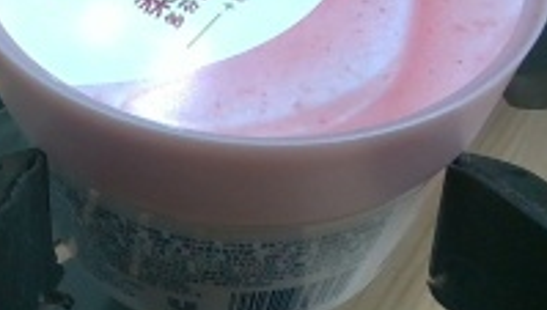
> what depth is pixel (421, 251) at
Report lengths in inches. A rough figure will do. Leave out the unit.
8
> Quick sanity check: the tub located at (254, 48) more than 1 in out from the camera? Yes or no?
Yes.
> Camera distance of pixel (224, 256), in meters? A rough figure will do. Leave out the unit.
0.08
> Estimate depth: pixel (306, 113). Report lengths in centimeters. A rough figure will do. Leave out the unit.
7
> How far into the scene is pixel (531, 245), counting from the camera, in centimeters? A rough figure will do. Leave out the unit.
8
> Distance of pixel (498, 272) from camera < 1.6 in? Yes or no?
No.
